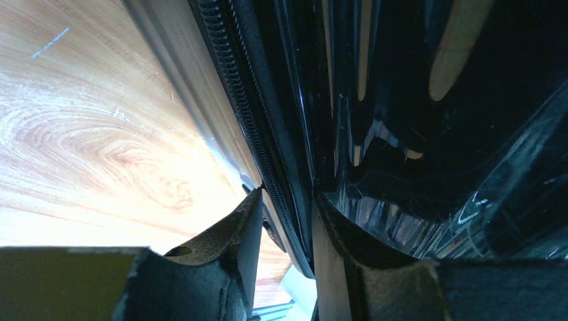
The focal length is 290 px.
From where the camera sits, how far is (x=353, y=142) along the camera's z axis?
0.126m

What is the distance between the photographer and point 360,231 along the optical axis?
0.309ft

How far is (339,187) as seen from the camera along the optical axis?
15.1cm

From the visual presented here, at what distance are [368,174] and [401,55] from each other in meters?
0.062

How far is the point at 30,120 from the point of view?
0.502ft

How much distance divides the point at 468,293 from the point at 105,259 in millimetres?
42

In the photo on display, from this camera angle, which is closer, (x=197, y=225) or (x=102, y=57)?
(x=102, y=57)

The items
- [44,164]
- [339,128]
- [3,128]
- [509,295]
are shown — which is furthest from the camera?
[44,164]

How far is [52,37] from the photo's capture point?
0.142 m

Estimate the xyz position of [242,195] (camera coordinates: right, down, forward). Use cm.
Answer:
(-5.2, 3.5, 32.0)

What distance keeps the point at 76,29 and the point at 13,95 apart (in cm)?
4.6

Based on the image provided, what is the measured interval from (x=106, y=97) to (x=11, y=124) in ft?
0.152

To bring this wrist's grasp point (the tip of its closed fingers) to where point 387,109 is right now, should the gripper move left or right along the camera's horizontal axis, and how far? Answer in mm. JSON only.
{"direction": "right", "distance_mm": 37}

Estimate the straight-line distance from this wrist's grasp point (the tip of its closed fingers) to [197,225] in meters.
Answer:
0.188

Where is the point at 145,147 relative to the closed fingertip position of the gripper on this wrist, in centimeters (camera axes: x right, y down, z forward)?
(-10.4, -2.9, 6.2)

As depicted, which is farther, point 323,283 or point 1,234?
point 1,234

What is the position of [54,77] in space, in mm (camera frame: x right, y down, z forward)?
(-124, -45, 151)

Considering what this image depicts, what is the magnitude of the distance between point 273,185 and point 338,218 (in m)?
0.041

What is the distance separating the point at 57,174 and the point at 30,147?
24 millimetres

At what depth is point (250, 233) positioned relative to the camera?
95mm

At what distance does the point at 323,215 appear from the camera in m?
0.107

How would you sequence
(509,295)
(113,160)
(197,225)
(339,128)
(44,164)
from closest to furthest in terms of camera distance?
(509,295) < (339,128) < (44,164) < (113,160) < (197,225)

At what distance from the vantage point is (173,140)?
22.6 cm

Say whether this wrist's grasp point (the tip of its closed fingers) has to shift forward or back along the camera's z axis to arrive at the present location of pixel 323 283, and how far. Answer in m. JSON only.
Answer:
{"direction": "back", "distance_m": 0.060}

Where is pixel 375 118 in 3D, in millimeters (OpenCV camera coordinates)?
(33, -17, 112)

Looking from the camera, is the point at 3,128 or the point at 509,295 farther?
the point at 3,128

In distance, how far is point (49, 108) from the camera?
6.15 inches
